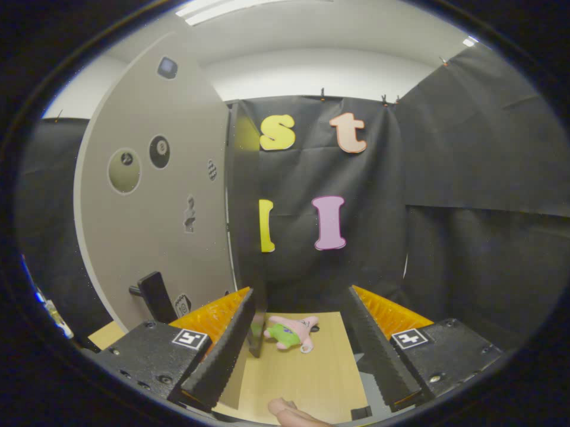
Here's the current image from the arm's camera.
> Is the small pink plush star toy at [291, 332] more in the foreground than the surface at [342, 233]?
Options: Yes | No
Yes
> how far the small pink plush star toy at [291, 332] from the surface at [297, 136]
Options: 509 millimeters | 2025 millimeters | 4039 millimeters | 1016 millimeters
1016 millimeters
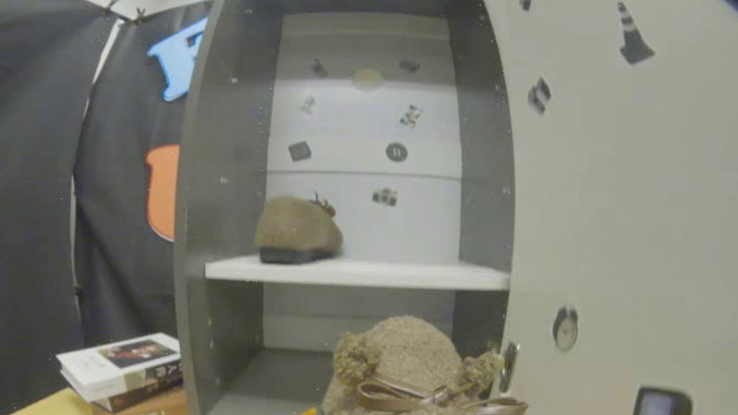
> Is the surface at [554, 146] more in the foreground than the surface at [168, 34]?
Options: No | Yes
Yes
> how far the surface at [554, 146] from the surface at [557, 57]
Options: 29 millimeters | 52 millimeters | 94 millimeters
94 millimeters
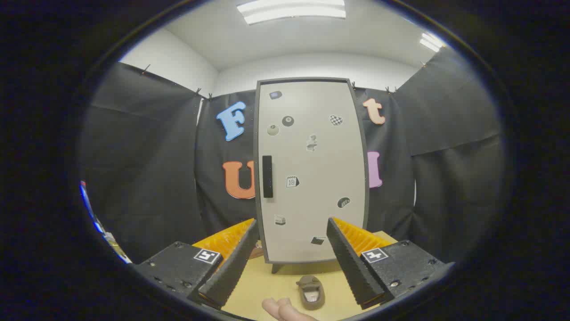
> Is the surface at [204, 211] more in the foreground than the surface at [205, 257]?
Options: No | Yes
No
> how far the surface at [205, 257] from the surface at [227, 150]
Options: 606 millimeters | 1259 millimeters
1259 millimeters
